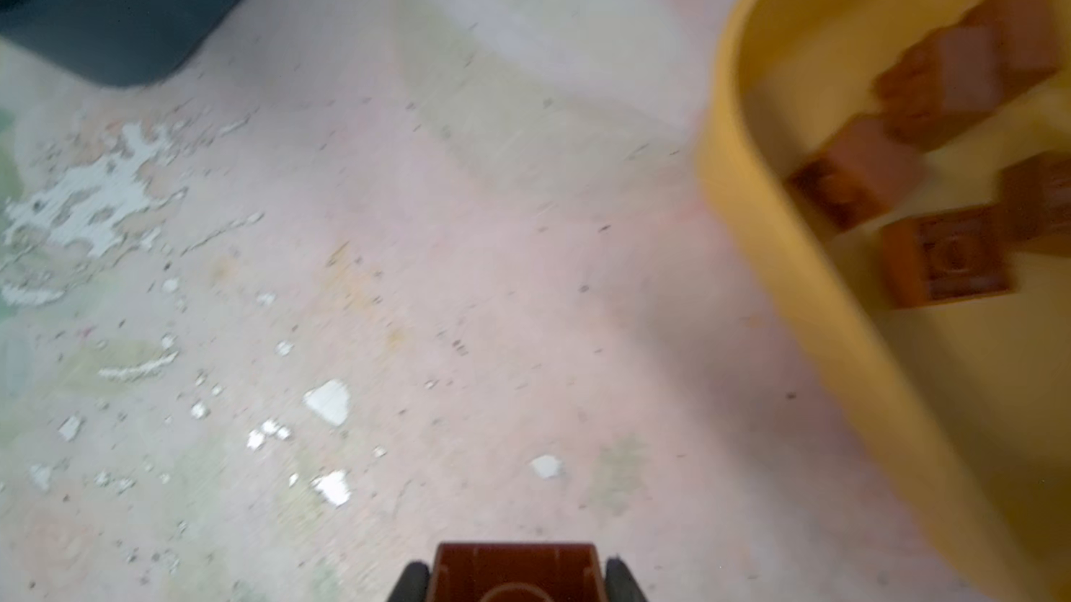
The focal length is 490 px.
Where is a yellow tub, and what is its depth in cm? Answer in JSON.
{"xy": [1018, 403], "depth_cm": 19.6}
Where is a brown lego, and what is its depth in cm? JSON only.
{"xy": [864, 171], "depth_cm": 17.6}
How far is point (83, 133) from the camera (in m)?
0.243
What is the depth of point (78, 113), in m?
0.245
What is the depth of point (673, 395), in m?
0.208
